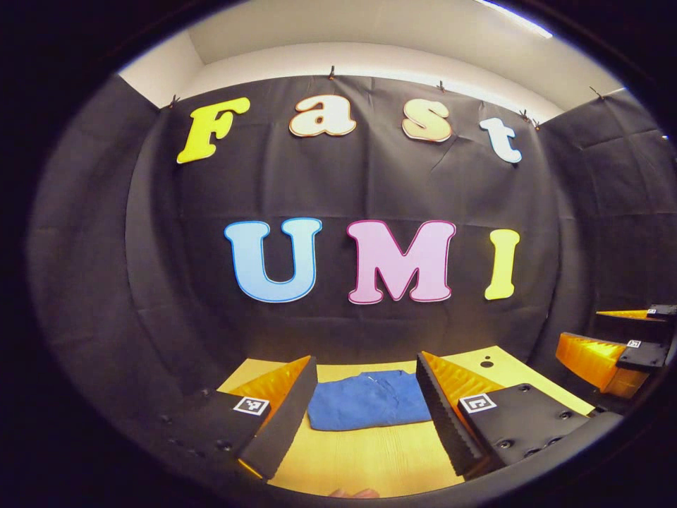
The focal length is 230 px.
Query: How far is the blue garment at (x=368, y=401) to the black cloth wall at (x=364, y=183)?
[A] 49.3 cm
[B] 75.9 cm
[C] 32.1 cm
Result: [B] 75.9 cm
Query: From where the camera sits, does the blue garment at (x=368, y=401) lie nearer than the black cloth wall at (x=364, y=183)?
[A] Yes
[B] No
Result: [A] Yes
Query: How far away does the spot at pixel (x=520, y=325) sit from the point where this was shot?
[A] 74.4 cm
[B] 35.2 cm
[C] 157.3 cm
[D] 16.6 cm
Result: [A] 74.4 cm
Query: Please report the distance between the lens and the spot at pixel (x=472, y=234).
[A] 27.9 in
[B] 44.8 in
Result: [A] 27.9 in
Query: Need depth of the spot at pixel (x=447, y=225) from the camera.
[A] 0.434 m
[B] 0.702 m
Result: [B] 0.702 m
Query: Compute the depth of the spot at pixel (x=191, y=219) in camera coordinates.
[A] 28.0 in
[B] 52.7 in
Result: [A] 28.0 in
